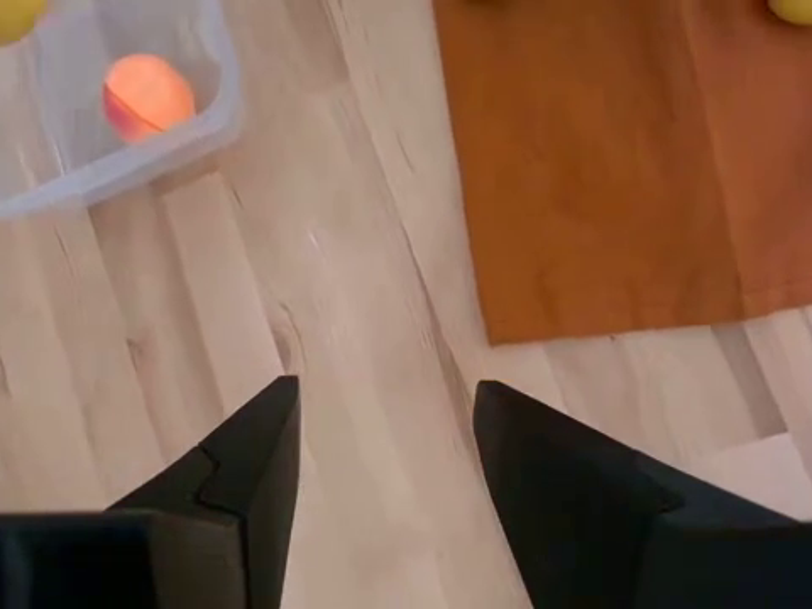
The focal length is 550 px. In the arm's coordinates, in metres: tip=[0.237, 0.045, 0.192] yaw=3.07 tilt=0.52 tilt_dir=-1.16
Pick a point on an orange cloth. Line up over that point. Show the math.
Orange cloth: at (663, 119)
Where the gripper would land: (440, 379)
Offset right in the image ≈ 0.115 m
Offset up in the image ≈ 0.132 m
Image right, in the arm's axes = (cos(yaw), sin(yaw)) = (cos(3.07), sin(3.07)) = (-0.997, 0.072)
Image up, in the arm's axes = (-sin(yaw), cos(yaw)) = (-0.072, -0.997)
Move = offset right × image right + offset up × image up = 0.115 × (-0.997, 0.072) + 0.132 × (-0.072, -0.997) = (-0.124, -0.123) m
New position = tip + move = (0.237, 0.045) + (-0.124, -0.123) = (0.113, -0.078) m
Distance to move = √((-0.124)² + (-0.123)²) = 0.175 m
Lined up to begin with (within 0.02 m)? 0.175 ≥ 0.02, so no
